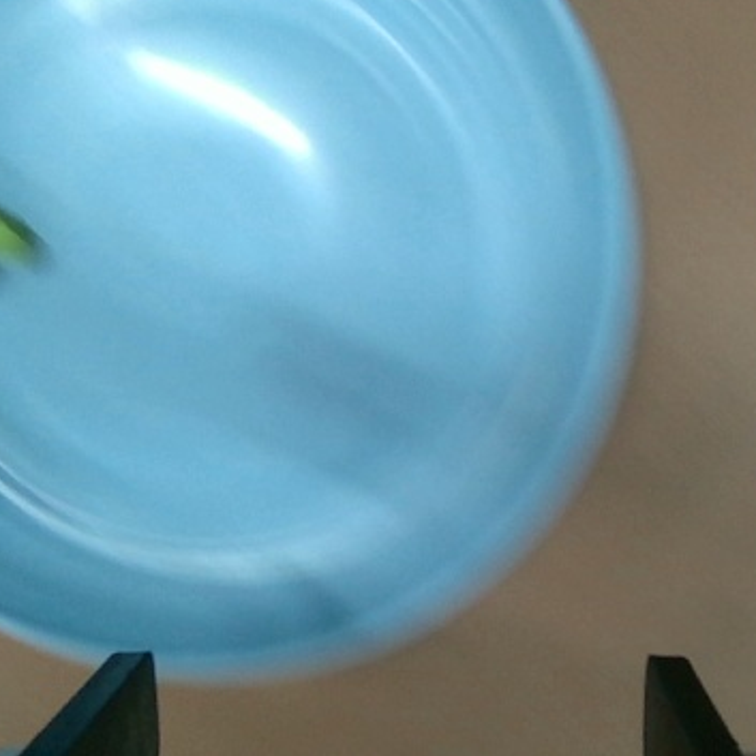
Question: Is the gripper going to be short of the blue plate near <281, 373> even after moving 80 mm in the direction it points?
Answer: Nope.

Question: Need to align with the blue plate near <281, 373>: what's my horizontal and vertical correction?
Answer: Left: 33 mm and up: 62 mm.

